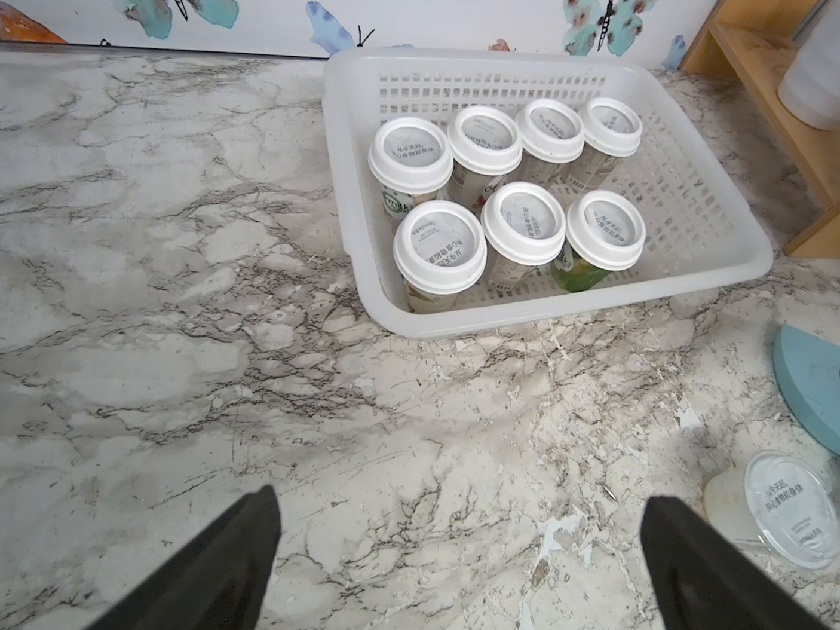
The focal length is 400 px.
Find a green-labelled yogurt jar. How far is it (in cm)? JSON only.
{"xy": [603, 247], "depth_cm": 31.1}
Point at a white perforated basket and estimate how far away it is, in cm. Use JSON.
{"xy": [706, 247], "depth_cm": 36.3}
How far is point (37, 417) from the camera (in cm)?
26.7
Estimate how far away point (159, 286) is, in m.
0.324
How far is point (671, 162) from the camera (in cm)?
39.3
